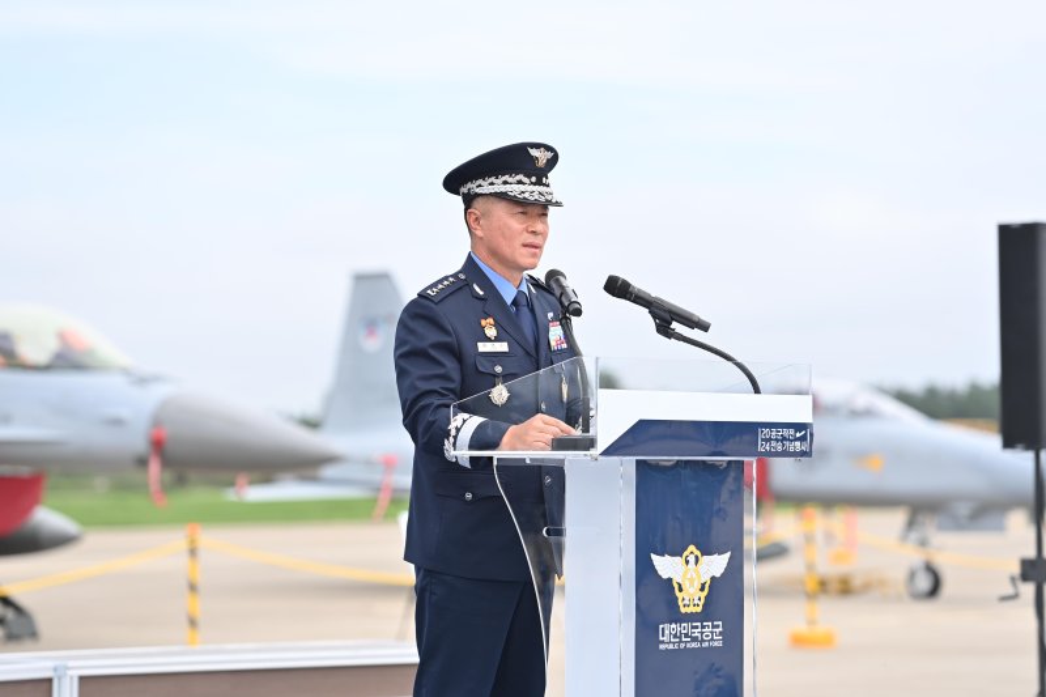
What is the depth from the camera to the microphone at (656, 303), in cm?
655.9
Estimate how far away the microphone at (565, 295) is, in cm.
723.0
